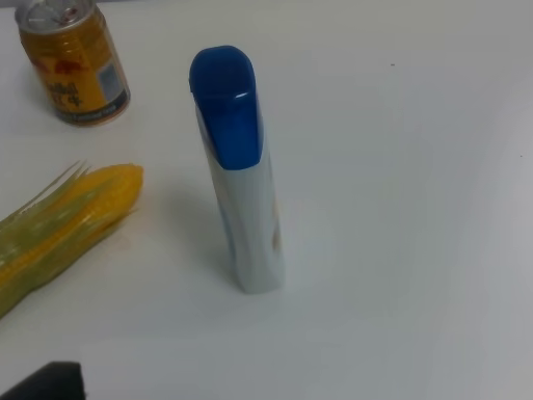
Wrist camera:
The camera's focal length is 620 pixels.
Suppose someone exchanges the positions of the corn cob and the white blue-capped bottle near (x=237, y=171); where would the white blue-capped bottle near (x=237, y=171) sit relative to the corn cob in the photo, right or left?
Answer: Left
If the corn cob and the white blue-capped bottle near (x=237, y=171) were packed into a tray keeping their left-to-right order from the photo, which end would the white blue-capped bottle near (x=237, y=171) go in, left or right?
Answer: Right
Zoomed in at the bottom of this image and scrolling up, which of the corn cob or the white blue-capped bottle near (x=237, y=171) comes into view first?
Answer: The corn cob
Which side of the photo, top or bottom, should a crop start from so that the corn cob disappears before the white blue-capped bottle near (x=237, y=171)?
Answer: Bottom
